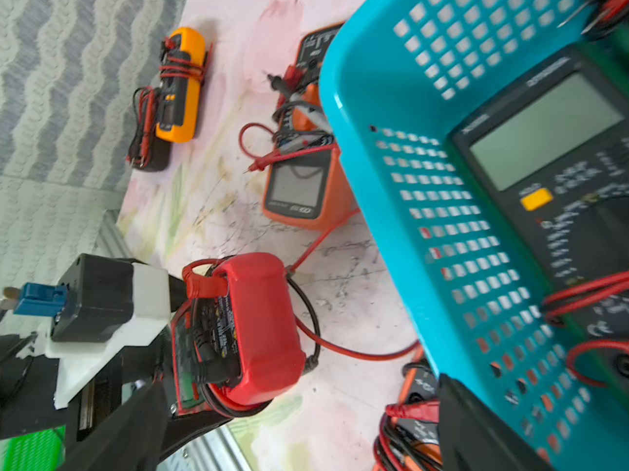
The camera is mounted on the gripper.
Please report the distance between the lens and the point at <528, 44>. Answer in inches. approximately 8.3 inches
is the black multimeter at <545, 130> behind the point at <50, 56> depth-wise nope
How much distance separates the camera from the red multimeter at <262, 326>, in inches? approximately 7.2 inches
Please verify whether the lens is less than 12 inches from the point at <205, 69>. nope
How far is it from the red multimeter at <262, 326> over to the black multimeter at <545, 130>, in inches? approximately 7.5 inches
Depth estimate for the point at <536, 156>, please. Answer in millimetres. approximately 191 millimetres
